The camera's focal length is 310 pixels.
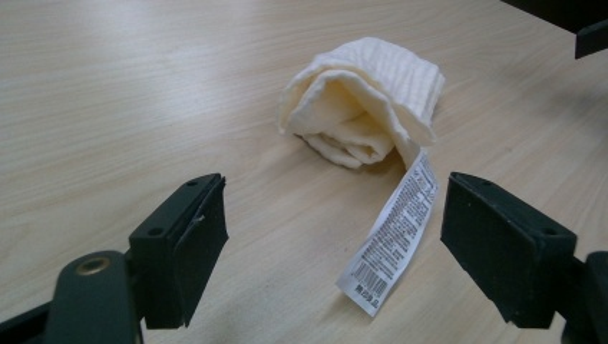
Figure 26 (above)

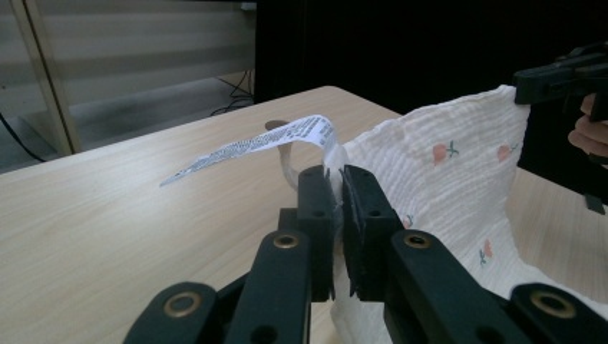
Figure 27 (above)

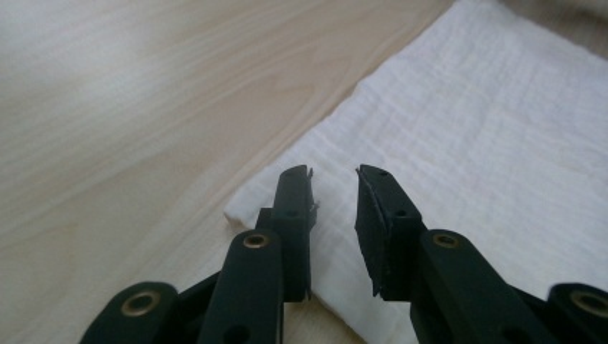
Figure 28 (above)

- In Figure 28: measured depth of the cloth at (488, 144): 18.0 cm
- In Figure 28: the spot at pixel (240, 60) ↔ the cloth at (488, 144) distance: 15.5 cm
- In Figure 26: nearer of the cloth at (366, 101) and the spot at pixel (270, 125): the cloth at (366, 101)
